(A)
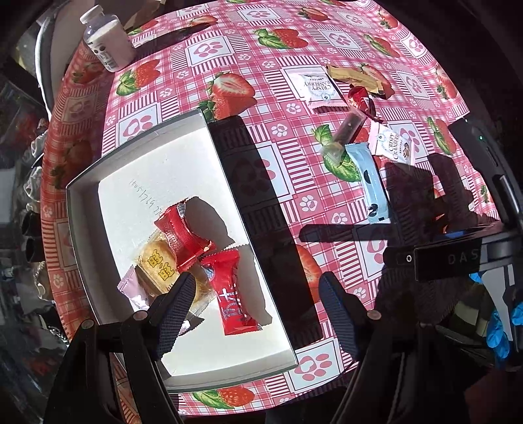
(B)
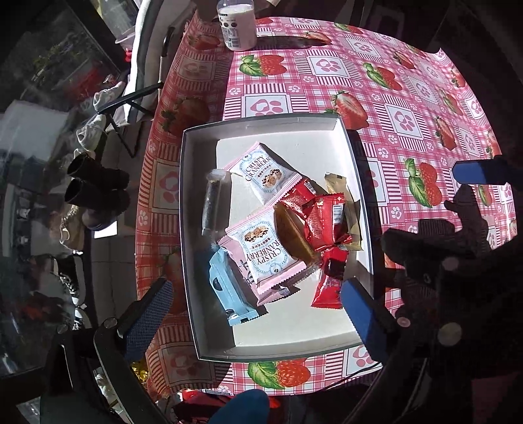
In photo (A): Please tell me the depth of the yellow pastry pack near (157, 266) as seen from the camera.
18.8 cm
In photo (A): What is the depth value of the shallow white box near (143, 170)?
20.9 cm
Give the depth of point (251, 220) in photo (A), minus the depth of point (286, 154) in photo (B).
-4.1 cm
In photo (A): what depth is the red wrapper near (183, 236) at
17.8 cm
